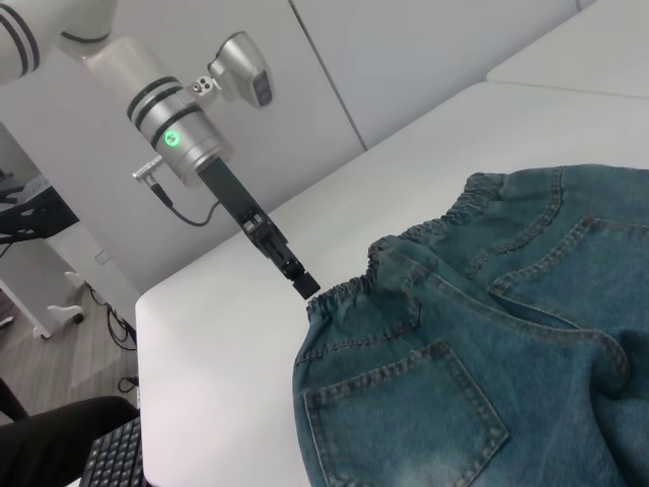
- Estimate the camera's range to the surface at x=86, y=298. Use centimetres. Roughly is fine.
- roughly 317 centimetres
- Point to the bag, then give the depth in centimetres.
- not found
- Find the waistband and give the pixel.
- x=349, y=293
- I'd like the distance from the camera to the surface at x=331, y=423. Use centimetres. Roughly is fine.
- roughly 43 centimetres
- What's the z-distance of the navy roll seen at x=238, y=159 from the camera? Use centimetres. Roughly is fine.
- not in view
